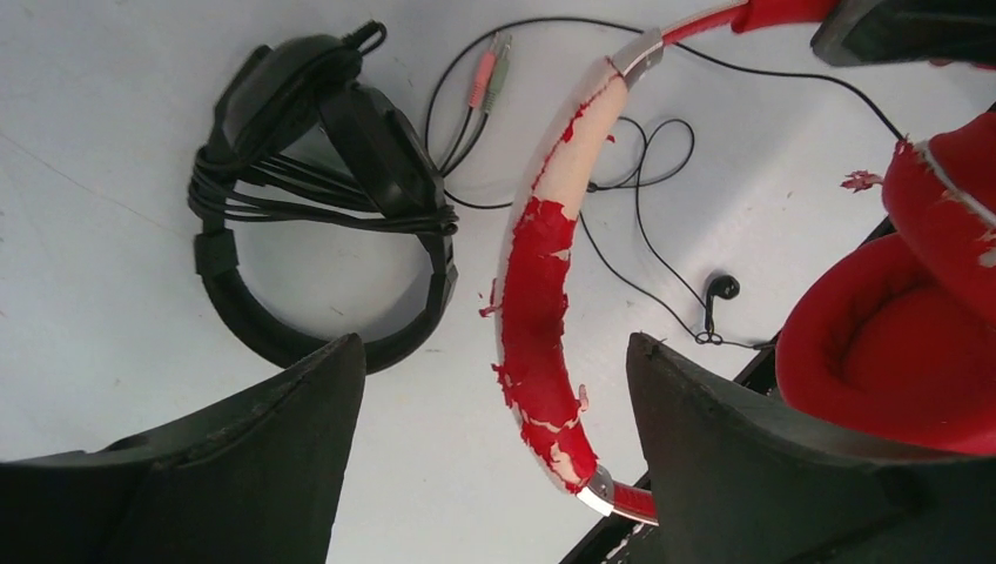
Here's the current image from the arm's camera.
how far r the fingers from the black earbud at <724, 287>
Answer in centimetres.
around 22.1 centimetres
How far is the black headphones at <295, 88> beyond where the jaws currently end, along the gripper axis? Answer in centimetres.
around 15.6 centimetres
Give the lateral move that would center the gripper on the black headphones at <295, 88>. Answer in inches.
4.0 inches to the left
